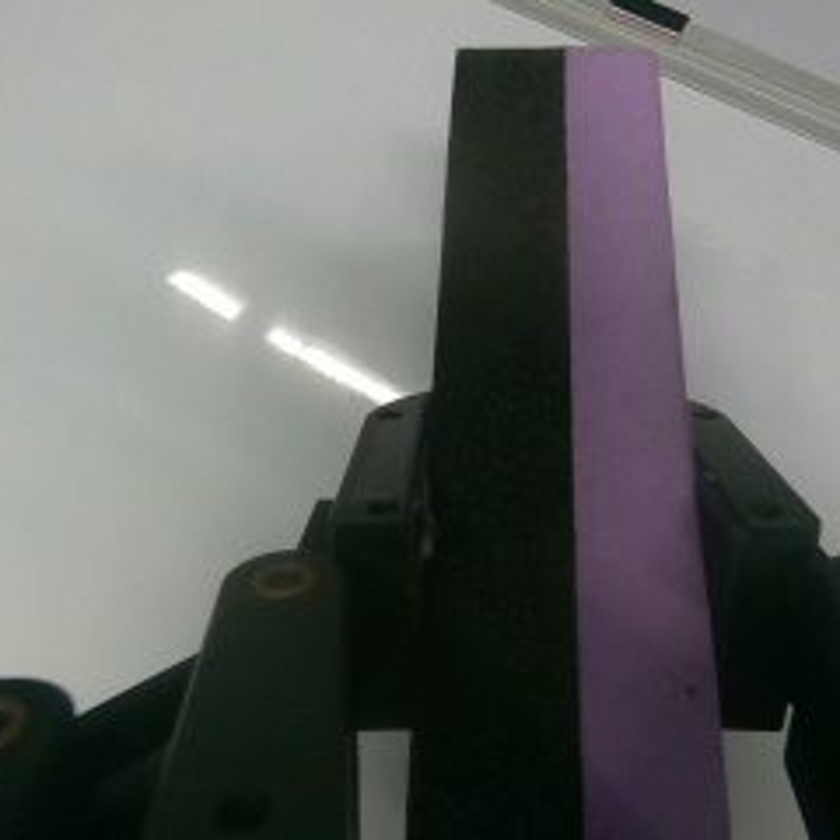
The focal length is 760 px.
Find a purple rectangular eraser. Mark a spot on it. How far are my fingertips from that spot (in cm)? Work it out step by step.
Where the fingertips would meet: pixel (524, 463), depth ≈ 11.2 cm
Purple rectangular eraser: pixel (649, 673), depth ≈ 7.6 cm
Forward = object depth - fingertip depth = 7.6 - 11.2 = -3.6 cm
Right of the fingertips ≈ 1.0 cm
Down from the fingertips ≈ 1.9 cm
Total distance = √(forward² + right² + down²) = √((-3.6)² + 1.0² + 1.9²) = 4.2 cm
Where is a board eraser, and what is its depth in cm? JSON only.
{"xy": [565, 705], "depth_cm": 7.4}
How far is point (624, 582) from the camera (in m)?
0.08
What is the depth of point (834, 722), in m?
0.06
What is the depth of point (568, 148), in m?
0.11
